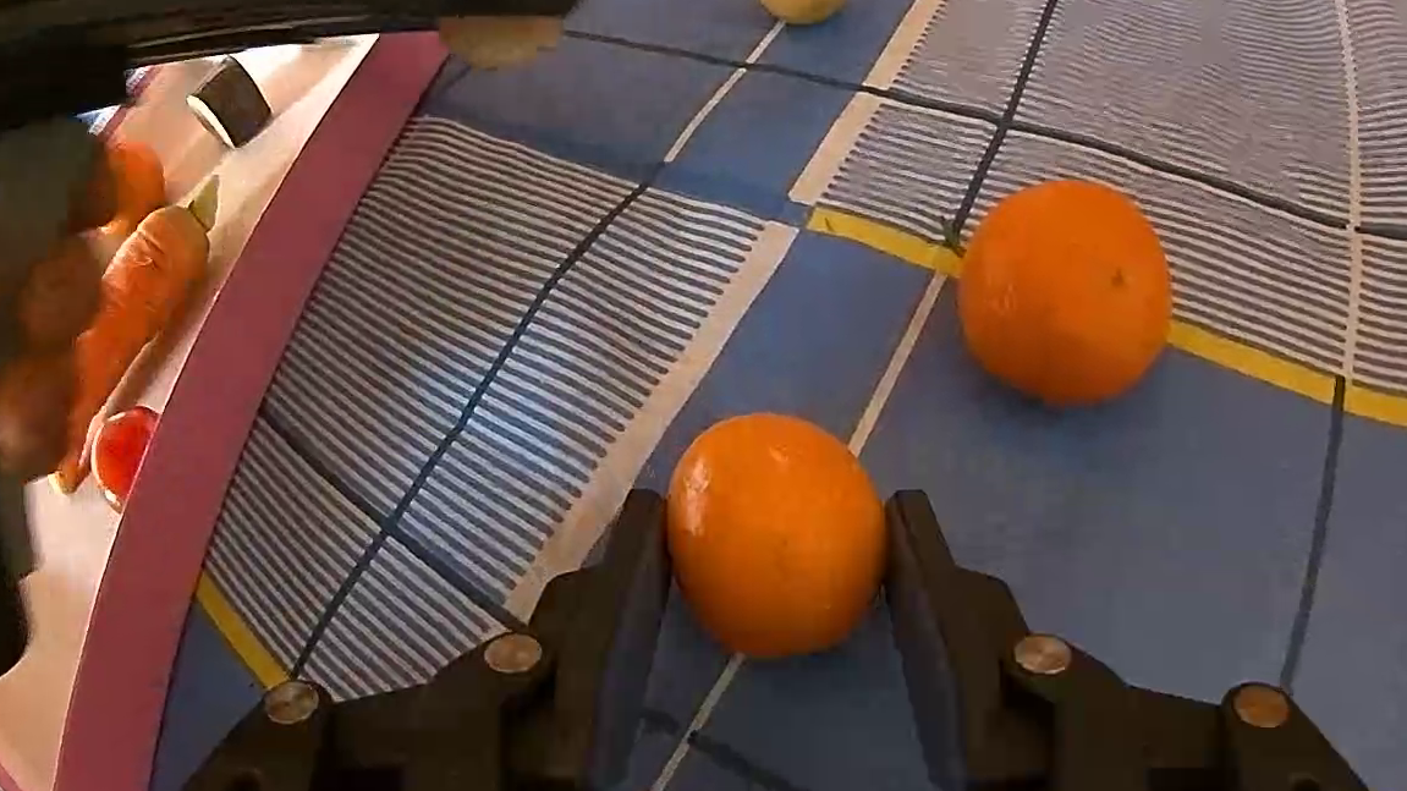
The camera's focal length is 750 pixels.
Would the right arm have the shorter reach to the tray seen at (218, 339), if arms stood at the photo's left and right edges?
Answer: no
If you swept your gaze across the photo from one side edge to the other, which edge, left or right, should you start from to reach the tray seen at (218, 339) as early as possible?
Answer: left
